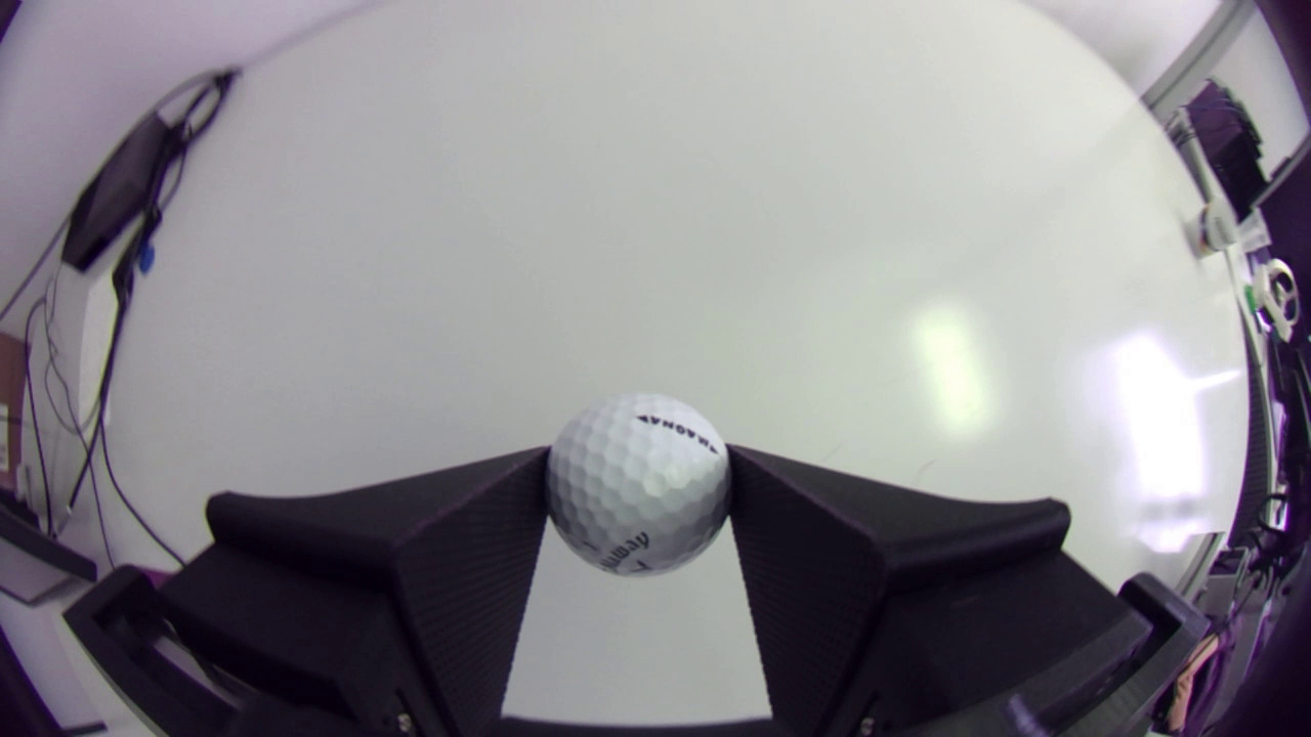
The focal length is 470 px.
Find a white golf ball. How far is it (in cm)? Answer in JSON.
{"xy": [639, 483], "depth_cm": 10.7}
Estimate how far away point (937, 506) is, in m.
0.064
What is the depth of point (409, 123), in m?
0.296
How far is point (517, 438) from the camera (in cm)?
23.3
